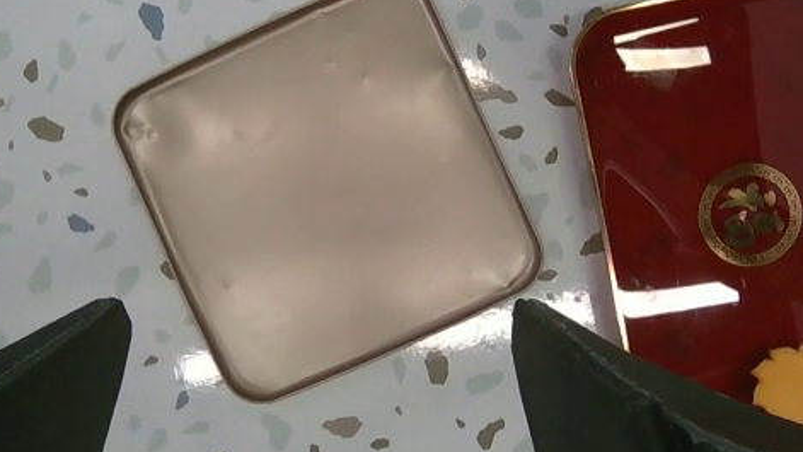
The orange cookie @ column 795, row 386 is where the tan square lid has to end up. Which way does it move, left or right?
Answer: right
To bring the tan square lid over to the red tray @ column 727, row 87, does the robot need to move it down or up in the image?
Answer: up
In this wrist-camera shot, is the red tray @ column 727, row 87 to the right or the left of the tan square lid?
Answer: right
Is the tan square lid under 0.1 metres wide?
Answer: no
